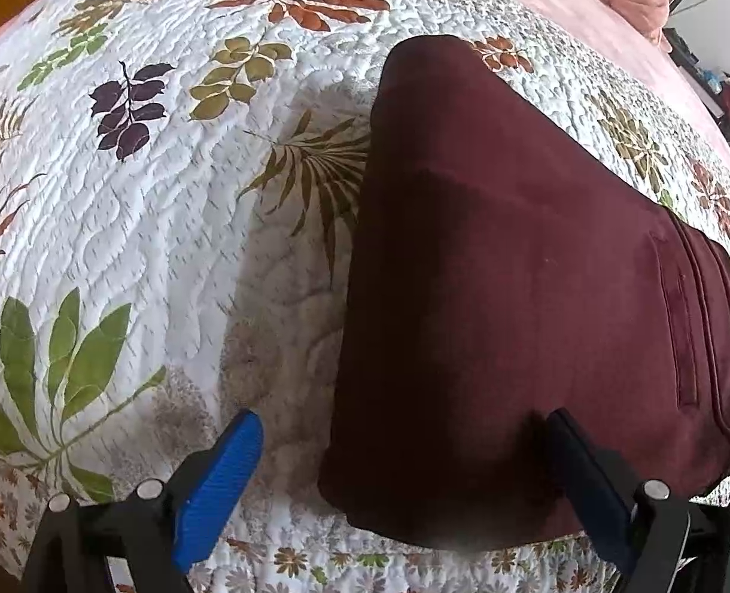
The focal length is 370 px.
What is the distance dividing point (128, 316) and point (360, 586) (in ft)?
0.492

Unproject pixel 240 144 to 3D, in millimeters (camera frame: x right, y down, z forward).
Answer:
(-69, -82, 181)

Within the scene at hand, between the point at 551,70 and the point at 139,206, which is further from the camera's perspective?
the point at 551,70

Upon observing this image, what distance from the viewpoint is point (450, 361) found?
10.6 cm

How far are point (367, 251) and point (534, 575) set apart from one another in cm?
17.3

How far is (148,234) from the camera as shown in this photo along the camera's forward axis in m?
0.153

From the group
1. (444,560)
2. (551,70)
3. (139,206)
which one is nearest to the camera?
(444,560)

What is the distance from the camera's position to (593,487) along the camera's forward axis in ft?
0.232

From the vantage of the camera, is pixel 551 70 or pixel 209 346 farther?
pixel 551 70

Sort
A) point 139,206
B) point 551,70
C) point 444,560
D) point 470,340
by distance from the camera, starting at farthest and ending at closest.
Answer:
point 551,70
point 139,206
point 444,560
point 470,340

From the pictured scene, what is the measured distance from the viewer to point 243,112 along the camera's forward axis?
0.189 meters

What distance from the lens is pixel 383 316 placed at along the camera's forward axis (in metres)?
0.120

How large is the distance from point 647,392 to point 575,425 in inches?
3.19

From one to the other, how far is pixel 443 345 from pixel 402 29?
11.58 inches

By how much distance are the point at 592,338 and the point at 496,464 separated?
0.067 metres

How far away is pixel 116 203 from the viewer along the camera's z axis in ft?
0.503

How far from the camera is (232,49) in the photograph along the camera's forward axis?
20.7 centimetres

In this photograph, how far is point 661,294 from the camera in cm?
15.8

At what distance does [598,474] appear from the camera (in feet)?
0.234

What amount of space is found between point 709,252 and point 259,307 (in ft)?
0.981

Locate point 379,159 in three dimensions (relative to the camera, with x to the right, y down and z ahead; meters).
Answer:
(0.005, -0.055, 0.142)

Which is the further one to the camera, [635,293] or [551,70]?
[551,70]

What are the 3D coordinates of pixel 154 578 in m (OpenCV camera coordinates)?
(-0.040, 0.048, 0.043)
